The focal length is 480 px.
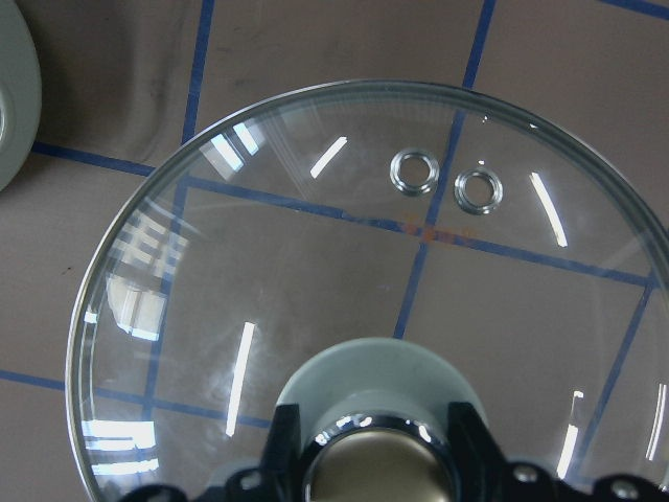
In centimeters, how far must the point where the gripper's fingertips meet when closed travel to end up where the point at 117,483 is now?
11.9

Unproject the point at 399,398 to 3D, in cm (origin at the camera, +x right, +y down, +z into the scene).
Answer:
(1.8, 4.5, 14.4)

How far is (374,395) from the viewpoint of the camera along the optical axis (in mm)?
145

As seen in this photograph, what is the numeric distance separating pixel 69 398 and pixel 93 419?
0.014m

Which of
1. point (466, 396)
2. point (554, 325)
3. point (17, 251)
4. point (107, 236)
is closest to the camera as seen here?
point (466, 396)

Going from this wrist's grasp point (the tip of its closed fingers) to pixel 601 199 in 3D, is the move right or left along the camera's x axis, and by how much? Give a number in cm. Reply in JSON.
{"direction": "right", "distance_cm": 9.4}

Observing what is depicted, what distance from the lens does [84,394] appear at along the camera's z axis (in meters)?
0.195

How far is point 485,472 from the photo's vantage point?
0.117 m

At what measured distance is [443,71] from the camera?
0.431m

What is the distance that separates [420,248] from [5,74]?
35.5 centimetres

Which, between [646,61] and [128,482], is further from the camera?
[646,61]

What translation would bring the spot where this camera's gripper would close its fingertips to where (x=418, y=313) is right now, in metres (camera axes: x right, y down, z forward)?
(0.063, 0.002, 0.302)

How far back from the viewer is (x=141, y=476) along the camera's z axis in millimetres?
210

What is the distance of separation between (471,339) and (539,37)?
279 millimetres

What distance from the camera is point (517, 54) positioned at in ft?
1.407

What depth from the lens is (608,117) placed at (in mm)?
445

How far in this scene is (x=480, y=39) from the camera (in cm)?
42.5

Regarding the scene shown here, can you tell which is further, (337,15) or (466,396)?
(337,15)

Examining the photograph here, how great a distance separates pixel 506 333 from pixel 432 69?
0.805ft

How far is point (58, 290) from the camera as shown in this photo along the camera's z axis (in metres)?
0.473

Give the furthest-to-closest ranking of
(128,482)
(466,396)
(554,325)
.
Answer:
(554,325)
(128,482)
(466,396)

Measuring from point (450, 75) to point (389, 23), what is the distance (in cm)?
7.0

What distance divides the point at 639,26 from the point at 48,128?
536 millimetres

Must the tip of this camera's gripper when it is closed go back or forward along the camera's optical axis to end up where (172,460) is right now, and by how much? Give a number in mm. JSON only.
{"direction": "forward", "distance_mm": 60}

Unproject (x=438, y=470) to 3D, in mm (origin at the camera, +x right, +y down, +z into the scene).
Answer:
(26, 58, 127)

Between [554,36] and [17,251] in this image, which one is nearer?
[554,36]

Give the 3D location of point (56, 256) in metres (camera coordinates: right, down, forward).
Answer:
(-0.274, 0.009, 0.464)
